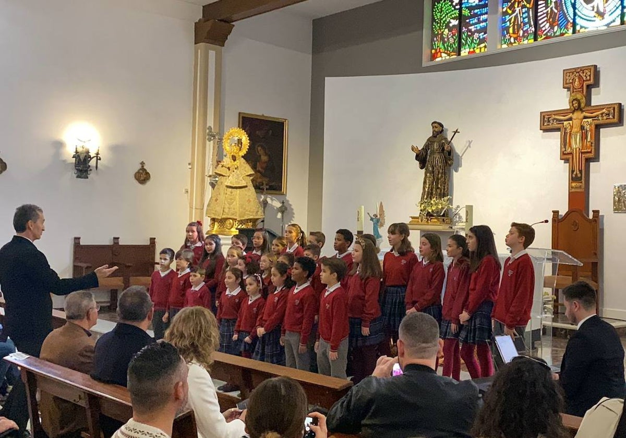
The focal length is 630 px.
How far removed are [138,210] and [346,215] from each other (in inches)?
143

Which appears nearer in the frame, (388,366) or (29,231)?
(388,366)

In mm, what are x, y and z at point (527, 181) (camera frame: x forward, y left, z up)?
(9477, -3242, 563)

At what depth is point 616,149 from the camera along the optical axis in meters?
8.59

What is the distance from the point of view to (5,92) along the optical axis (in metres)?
9.23

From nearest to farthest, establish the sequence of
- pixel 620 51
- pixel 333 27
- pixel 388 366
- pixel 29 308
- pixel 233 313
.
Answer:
pixel 388 366, pixel 29 308, pixel 233 313, pixel 620 51, pixel 333 27

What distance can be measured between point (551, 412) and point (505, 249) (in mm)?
8333

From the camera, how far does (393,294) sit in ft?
18.1

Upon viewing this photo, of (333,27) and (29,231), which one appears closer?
(29,231)

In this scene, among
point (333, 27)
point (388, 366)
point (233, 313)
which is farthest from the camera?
point (333, 27)

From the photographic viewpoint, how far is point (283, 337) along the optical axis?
200 inches

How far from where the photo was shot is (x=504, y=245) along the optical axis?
9.84 metres

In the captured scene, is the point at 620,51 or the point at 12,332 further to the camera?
the point at 620,51

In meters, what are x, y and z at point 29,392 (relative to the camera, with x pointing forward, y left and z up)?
(3.22, 1.45, -0.89)

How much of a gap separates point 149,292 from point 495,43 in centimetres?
712

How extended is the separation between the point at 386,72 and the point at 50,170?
633 centimetres

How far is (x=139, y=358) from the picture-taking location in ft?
6.25

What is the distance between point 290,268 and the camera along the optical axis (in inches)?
209

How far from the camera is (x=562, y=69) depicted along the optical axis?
9.12 meters

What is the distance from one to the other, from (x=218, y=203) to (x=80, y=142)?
240 cm

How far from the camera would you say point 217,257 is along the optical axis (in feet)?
20.8

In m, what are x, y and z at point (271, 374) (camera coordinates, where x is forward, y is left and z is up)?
(3.57, 0.24, -0.89)

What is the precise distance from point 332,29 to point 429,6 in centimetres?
240
